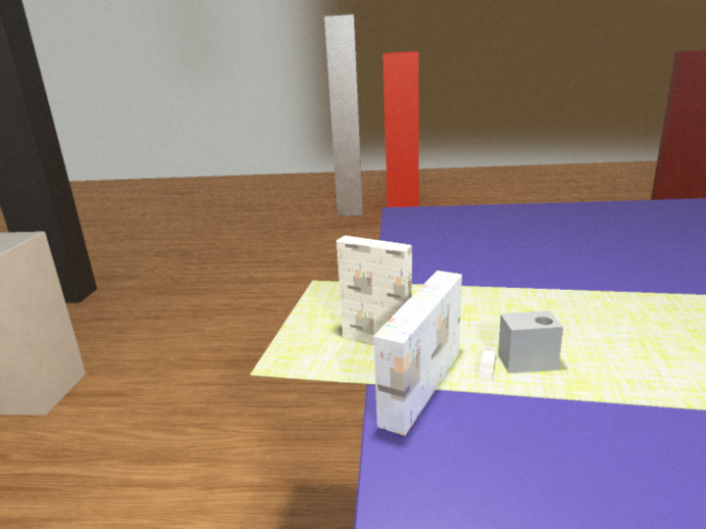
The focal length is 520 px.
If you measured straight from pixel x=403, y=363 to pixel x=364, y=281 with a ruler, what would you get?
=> 19.1 centimeters
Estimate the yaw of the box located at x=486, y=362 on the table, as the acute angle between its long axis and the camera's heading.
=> 20°
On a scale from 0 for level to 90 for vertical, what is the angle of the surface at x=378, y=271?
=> 90°
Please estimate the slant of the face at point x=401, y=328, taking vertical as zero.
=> 90°
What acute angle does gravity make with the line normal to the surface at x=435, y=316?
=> 90°
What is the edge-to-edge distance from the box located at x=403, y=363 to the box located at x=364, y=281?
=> 3.0 centimeters
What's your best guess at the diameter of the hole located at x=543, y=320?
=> 2.1 centimeters
